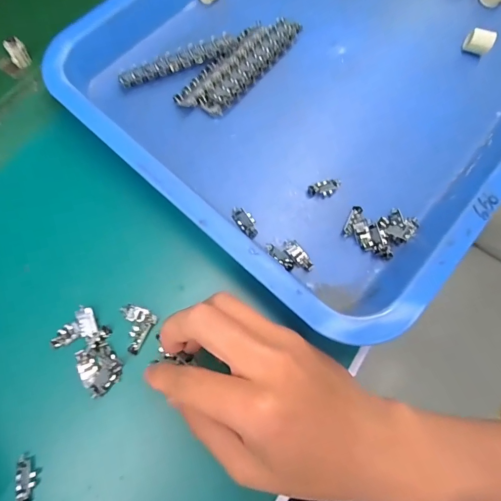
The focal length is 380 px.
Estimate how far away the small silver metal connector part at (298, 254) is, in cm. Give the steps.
Edge pixels: (286, 241), (310, 271)
Actual size: about 2.8 cm
Size in the image = sqrt((310 - 286)^2 + (271 - 241)^2) = 38 px
Distance = focal length * actual size / size in the image = 380 * 2.8 / 38 = 28.0 cm
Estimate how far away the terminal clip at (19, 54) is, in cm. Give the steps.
Edge pixels: (9, 38), (26, 68)
Actual size: about 3.1 cm
Size in the image = sqrt((26 - 9)^2 + (68 - 38)^2) = 34 px
Distance = focal length * actual size / size in the image = 380 * 3.1 / 34 = 34.6 cm
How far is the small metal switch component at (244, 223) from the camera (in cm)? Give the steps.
Edge pixels: (234, 208), (255, 236)
Actual size: about 2.7 cm
Size in the image = sqrt((255 - 234)^2 + (236 - 208)^2) = 35 px
Distance = focal length * actual size / size in the image = 380 * 2.7 / 35 = 29.3 cm
